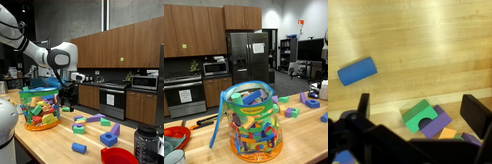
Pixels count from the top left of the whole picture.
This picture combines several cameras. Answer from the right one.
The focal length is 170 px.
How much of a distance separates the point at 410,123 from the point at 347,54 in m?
0.211

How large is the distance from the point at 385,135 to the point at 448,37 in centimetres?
35.2

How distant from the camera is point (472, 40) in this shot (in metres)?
0.417

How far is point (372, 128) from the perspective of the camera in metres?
0.093

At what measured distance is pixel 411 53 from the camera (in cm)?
38.8

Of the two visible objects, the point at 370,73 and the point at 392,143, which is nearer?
the point at 392,143

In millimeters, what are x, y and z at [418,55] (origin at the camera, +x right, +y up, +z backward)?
(19, 62, -393)

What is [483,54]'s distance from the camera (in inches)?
17.16

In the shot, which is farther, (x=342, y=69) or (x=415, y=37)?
(x=415, y=37)

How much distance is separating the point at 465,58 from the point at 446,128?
0.176m

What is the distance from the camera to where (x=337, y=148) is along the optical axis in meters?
0.105

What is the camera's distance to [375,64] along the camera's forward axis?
1.222 feet

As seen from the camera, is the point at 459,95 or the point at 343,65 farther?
the point at 459,95

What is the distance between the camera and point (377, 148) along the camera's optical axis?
3.27 inches

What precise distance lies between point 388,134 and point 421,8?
0.334 metres

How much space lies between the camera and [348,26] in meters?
0.337

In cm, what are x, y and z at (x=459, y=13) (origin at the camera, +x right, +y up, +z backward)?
(10.7, 15.1, -39.0)
